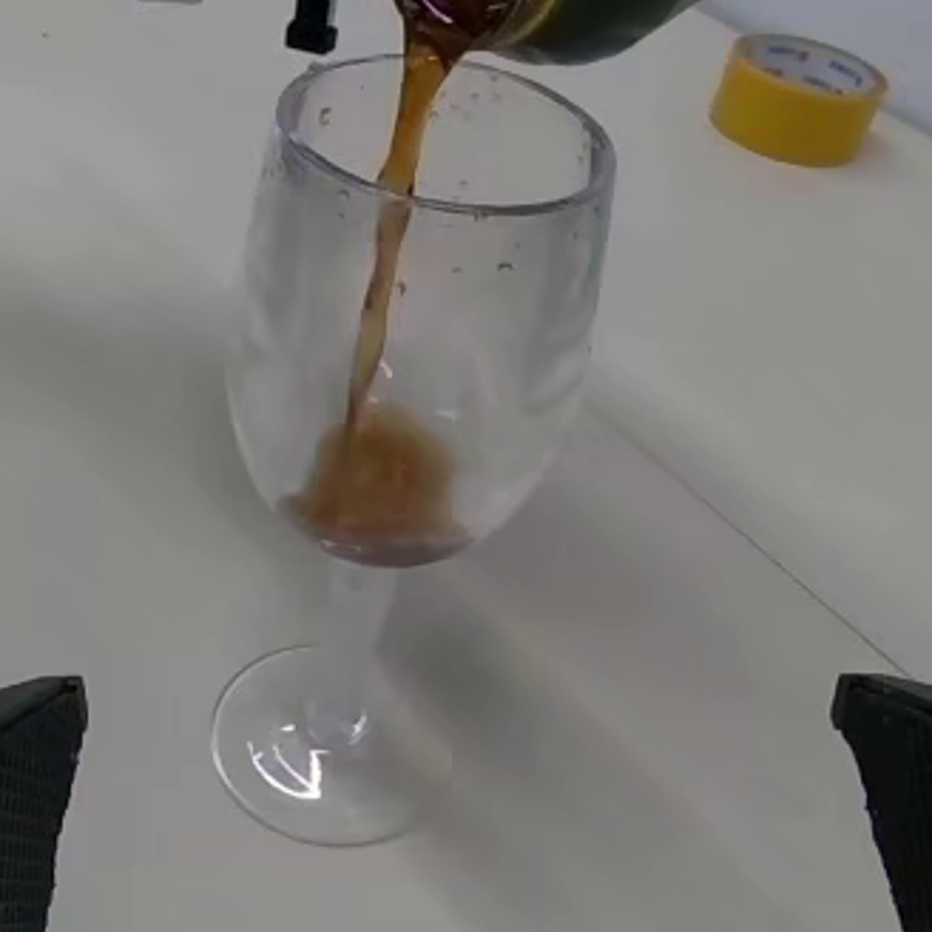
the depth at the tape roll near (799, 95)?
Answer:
24.6 in
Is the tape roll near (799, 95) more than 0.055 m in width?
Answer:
yes
